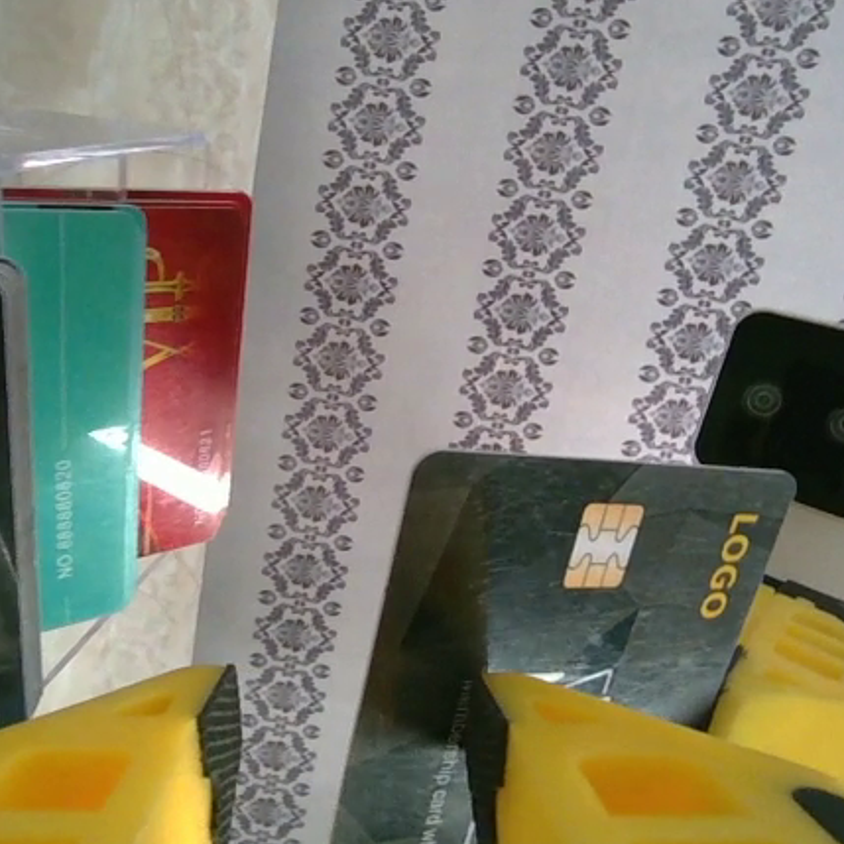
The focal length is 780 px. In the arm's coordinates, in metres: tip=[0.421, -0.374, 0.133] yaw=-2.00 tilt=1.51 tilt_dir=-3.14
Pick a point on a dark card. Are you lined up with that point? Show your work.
Dark card: pixel (595, 575)
Where the gripper would land if lowered vertically: (355, 706)
Gap right in the image ≈ 0.020 m
Gap up in the image ≈ -0.004 m
Image right, in the arm's axes = (cos(yaw), sin(yaw)) = (cos(-2.00), sin(-2.00)) = (-0.416, -0.909)
Image up, in the arm's axes = (-sin(yaw), cos(yaw)) = (0.909, -0.416)
Move = gap right · image right + gap up · image up = 0.020 · (-0.416, -0.909) + (-0.004) · (0.909, -0.416) = (-0.012, -0.017) m
New position = tip + move = (0.421, -0.374) + (-0.012, -0.017) = (0.409, -0.391) m
Distance to move = √((-0.012)² + (-0.017)²) = 0.021 m
Lined up (within 0.02 m)? 0.021 ≥ 0.02, so no
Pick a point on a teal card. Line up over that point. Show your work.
Teal card: pixel (79, 254)
Where the gripper would land if lowered vertically: (355, 706)
Gap right in the image ≈ 0.055 m (measured parallel to the ground, though from here the point appears left of the landing spot)
Gap up in the image ≈ -0.036 m (measured parallel to the ground, though from here the point appears above the landing spot)
Image right, in the arm's axes = (cos(yaw), sin(yaw)) = (cos(-2.00), sin(-2.00)) = (-0.416, -0.909)
Image up, in the arm's axes = (-sin(yaw), cos(yaw)) = (0.909, -0.416)
Move = gap right · image right + gap up · image up = 0.055 · (-0.416, -0.909) + (-0.036) · (0.909, -0.416) = (-0.056, -0.035) m
New position = tip + move = (0.421, -0.374) + (-0.056, -0.035) = (0.365, -0.409) m
Distance to move = √((-0.056)² + (-0.035)²) = 0.066 m
Lined up to begin with (within 0.02 m)? 0.066 ≥ 0.02, so no
